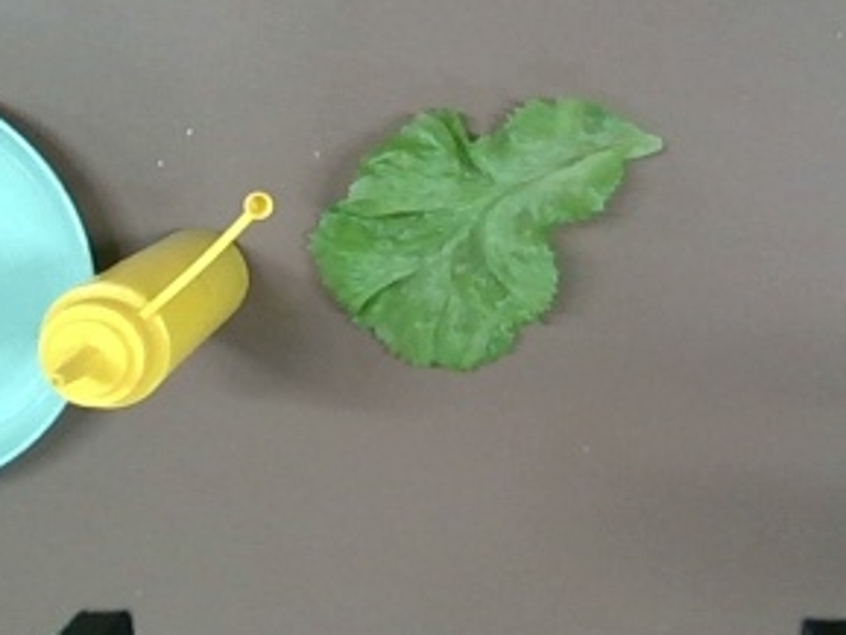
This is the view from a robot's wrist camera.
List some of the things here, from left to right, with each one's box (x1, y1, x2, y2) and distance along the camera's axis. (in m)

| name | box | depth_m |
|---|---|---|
| yellow squeeze bottle | [38, 193, 272, 410] | 0.396 |
| green leaf | [310, 99, 662, 372] | 0.541 |

